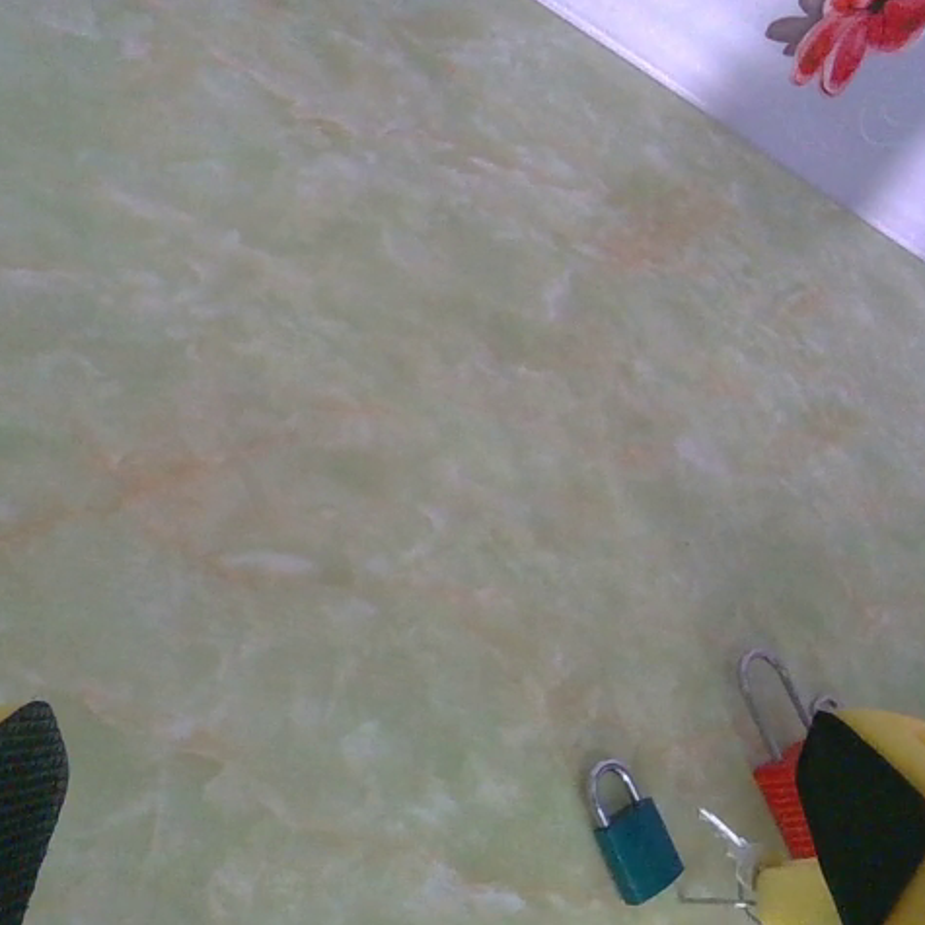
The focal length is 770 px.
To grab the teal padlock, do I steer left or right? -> The teal padlock is positioned to the gripper's right.
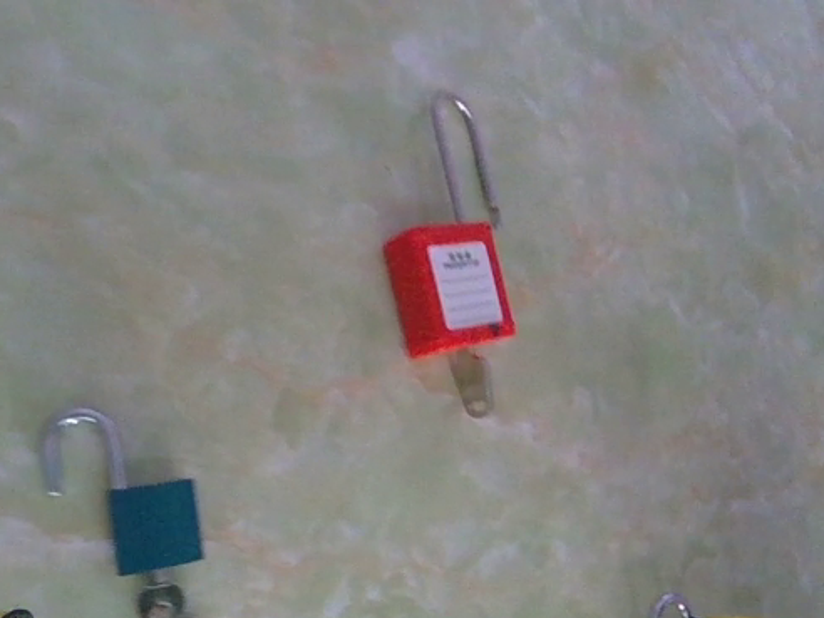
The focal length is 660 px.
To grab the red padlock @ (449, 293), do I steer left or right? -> The red padlock @ (449, 293) is positioned to the gripper's right.
